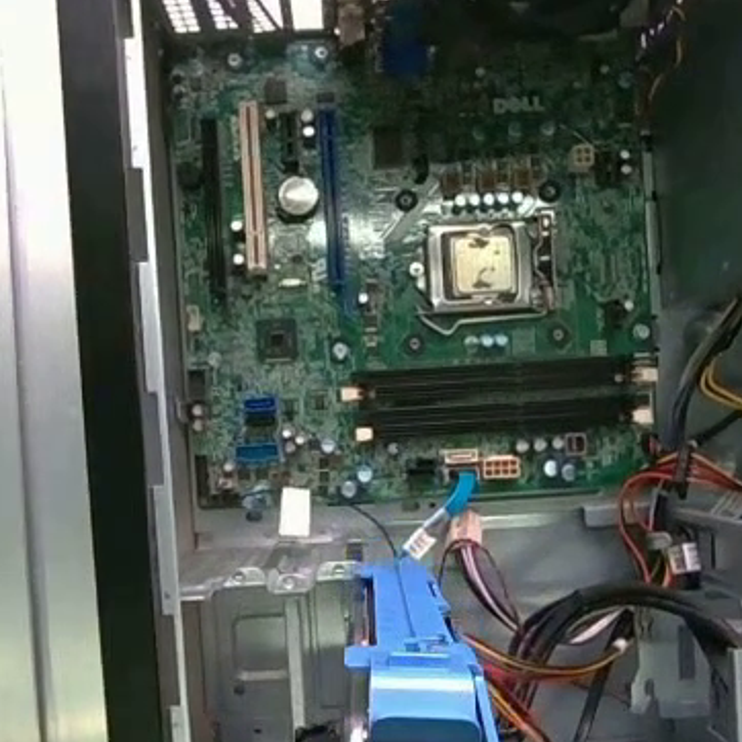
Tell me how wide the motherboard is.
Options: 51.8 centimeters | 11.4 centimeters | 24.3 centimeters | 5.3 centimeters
24.3 centimeters
